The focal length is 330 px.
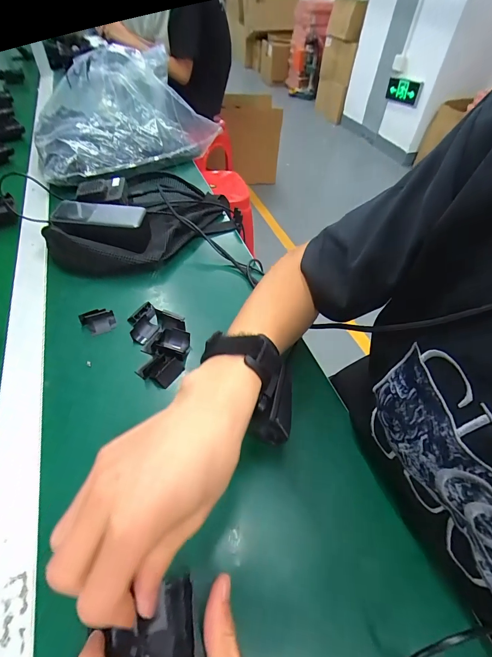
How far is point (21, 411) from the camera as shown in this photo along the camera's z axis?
33.3 centimetres

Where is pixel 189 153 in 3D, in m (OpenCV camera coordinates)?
(-0.125, -0.383, 0.721)

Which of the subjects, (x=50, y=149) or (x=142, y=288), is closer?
(x=142, y=288)

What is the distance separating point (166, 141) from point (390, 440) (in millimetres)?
710

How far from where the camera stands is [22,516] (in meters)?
0.271

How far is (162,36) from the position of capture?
1.512 metres

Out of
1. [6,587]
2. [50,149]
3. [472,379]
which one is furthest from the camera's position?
[50,149]

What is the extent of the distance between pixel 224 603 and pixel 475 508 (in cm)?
16.5

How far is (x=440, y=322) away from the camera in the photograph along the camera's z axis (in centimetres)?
20.7

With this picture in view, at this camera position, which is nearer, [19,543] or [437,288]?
[437,288]

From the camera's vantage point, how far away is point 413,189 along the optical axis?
0.226m

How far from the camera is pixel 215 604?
0.204 m

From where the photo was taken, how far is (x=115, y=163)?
2.091ft

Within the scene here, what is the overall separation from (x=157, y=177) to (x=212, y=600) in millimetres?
610

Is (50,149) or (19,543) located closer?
(19,543)

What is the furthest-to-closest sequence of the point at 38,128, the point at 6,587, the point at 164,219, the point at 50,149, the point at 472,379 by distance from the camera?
the point at 38,128
the point at 50,149
the point at 164,219
the point at 6,587
the point at 472,379

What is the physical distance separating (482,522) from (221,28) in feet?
5.846

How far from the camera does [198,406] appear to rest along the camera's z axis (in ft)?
0.744

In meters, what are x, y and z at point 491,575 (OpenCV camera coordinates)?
(0.151, 0.152, 0.203)

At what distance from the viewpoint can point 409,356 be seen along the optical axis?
0.245 m

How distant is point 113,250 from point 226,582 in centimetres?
41.1

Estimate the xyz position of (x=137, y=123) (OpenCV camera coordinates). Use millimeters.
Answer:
(-224, -422, 677)

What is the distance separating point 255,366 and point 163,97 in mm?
703
